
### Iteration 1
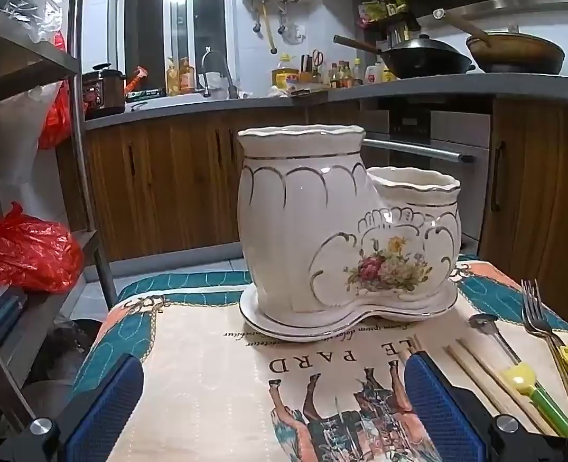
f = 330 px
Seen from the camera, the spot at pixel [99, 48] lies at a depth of 4.7 feet.
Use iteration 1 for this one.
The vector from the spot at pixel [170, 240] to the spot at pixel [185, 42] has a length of 4.4 feet.
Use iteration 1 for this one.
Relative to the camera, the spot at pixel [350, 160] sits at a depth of 0.6 feet.

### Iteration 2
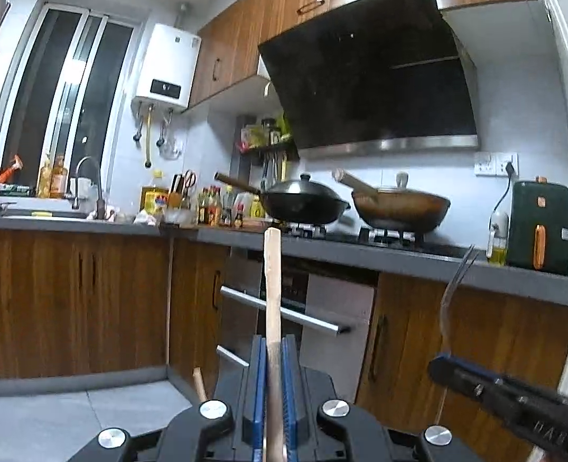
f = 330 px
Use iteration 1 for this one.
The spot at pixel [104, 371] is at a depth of 0.6 feet.

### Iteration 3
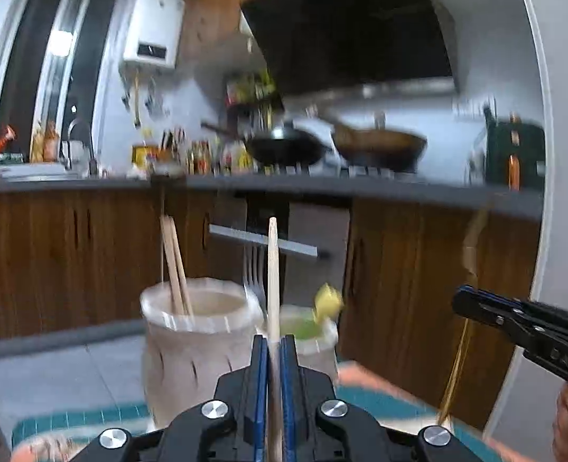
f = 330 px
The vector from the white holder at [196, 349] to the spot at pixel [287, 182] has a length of 2.3 feet.
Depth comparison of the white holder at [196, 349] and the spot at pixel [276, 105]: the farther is the spot at pixel [276, 105].
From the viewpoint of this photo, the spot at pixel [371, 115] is 4.3 feet away.

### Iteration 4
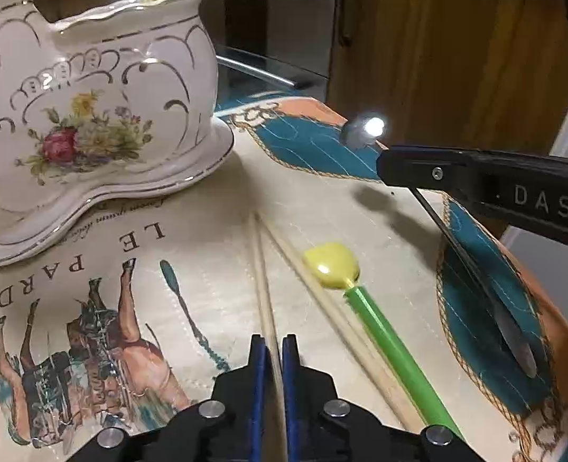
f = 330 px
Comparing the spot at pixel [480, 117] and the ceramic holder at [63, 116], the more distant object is the spot at pixel [480, 117].
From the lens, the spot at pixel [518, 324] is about 0.4 feet away.
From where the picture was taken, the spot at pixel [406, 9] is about 1.3 feet away.
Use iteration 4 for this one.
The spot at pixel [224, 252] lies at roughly 0.5 feet from the camera.
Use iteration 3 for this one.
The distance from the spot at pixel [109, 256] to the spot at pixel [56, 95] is 3.9 feet.
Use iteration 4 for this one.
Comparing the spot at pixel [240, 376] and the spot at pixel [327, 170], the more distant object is the spot at pixel [327, 170].
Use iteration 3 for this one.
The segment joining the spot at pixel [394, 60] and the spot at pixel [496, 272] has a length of 3.0 feet.
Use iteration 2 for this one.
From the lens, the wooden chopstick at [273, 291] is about 0.4 feet away.
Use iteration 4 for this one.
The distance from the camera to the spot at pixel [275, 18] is 2.0 feet.
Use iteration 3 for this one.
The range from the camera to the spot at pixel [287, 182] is 2.8 feet.
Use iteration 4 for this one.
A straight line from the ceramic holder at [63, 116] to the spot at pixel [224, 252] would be 0.3 feet long.
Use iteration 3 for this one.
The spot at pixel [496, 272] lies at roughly 1.6 feet from the camera.
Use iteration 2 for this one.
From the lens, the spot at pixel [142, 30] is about 6.0 feet away.
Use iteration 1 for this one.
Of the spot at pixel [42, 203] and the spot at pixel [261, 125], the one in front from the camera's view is the spot at pixel [42, 203].
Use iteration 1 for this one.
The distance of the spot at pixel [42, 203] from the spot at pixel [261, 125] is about 3.3 feet.
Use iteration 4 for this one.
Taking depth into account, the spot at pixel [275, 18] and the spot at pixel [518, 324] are 2.4 feet apart.
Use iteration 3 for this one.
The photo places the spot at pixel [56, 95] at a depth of 5.1 feet.
